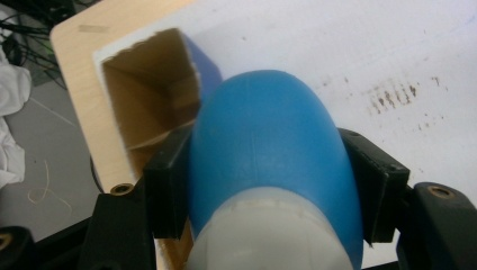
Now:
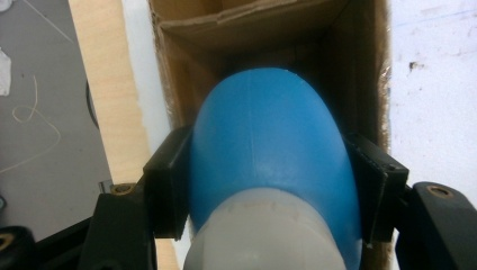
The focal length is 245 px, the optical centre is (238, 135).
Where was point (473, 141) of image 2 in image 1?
hidden
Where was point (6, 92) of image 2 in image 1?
[21, 179]
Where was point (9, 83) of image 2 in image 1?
[24, 170]
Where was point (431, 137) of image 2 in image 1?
hidden
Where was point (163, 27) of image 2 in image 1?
[129, 149]
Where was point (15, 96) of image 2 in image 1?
[29, 180]
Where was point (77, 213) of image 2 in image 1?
out of view
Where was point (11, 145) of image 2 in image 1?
[28, 226]
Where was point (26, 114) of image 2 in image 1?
[40, 194]
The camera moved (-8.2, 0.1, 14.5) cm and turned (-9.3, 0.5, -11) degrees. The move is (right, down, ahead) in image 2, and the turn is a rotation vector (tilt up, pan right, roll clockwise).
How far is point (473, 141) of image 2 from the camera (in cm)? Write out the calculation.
In image 1: hidden, so can't triangulate
Estimated depth ~ 24.1 cm
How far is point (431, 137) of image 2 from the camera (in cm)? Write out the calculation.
In image 1: hidden, so can't triangulate
Estimated depth ~ 24.8 cm
